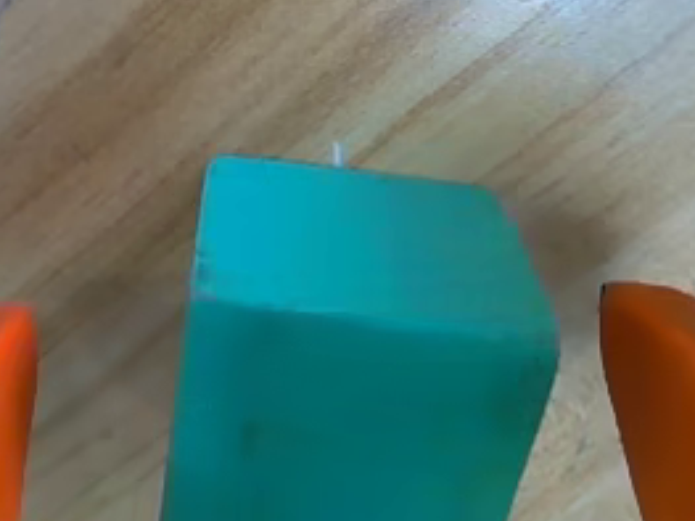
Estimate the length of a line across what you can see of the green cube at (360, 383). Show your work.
Physical span ≈ 3.9 cm
Edge pixels: (183, 360), (542, 407)
Span in pixels = sqrt((542 - 183)^2 + (407 - 360)^2) = 362 px
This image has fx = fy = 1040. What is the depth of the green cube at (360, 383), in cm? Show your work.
Depth = focal length * physical span / span in pixels = 1040 * 3.9 / 362 = 11.2 cm
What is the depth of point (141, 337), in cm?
15.9
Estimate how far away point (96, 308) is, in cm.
15.7
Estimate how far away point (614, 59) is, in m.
0.136
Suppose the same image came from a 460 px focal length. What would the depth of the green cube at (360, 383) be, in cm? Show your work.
Depth = focal length * physical span / span in pixels = 460 * 3.9 / 362 = 5.0 cm
